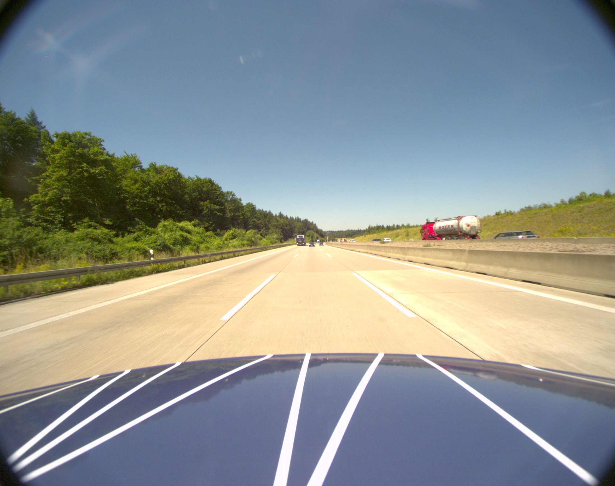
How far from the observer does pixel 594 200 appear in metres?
28.6

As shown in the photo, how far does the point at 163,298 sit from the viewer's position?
6.94m

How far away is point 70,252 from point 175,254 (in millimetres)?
7811

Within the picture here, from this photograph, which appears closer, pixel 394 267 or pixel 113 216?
pixel 394 267

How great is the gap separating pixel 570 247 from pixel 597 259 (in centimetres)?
403

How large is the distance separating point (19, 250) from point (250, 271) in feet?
35.9

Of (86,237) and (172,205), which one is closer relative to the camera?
(86,237)

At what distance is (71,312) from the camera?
18.6 feet

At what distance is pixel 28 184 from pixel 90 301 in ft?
118

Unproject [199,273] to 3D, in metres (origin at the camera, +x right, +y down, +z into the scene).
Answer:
(-6.29, 1.64, 12.48)

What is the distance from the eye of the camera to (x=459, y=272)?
9951 mm

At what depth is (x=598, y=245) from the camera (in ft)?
26.4

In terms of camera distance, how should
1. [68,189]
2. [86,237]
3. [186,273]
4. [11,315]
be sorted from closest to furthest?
[11,315] → [186,273] → [86,237] → [68,189]

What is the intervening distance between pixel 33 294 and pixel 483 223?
37.0m

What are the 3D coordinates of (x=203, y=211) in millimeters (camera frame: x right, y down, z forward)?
(-25963, -8294, 53474)

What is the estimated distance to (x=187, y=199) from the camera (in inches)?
1820

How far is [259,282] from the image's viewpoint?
9181 millimetres

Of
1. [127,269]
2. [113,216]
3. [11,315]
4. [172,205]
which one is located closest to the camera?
[11,315]

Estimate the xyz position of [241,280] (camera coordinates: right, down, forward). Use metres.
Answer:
(-3.07, 1.60, 9.83)

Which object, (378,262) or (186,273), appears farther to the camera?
(378,262)

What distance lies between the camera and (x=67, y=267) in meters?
9.41

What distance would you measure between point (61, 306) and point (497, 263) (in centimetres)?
1472

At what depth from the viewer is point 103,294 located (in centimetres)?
766
